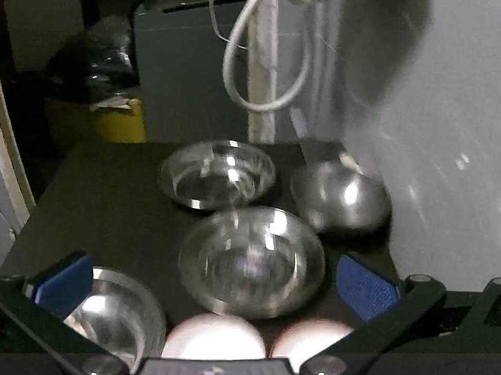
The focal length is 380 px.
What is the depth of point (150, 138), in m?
1.41
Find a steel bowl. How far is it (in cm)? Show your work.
Location: (248, 261)
Edges: (178, 262), (324, 262)
Apparent size = 324 - 178 = 146 px
Actual size ≈ 15.9 cm
Depth = focal length · actual size / apparent size = 380 · 15.9 / 146 = 41.4 cm
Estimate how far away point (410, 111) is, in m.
0.38
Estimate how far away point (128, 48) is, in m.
1.84
